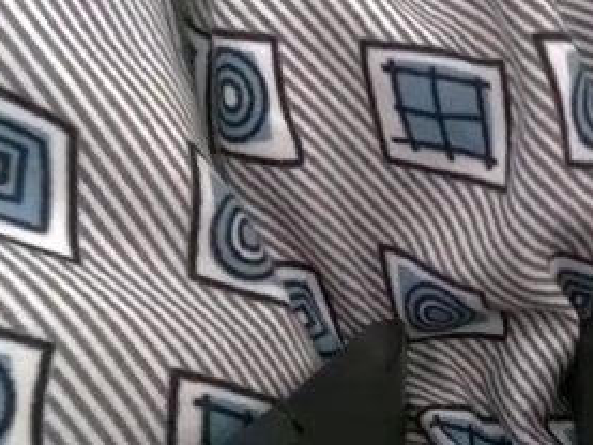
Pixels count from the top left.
Operator: At what distance from the camera does the cloth located at (439,108) appear?
Robot: Roughly 10.7 centimetres
Operator: What depth does the camera see point (405,279) at?
Robot: Roughly 10.6 centimetres
Operator: what is distance of point (217,123) to the camera
Robot: Roughly 10.8 centimetres
Operator: Give me the range from the camera to point (457,351).
Robot: Roughly 10.2 centimetres
Operator: How far into the scene is point (459,330), counting from the camera?
Robot: Roughly 10.3 centimetres
Operator: Would you say point (517,13) sits under 22 centimetres away from the camera? Yes or no?
Robot: Yes
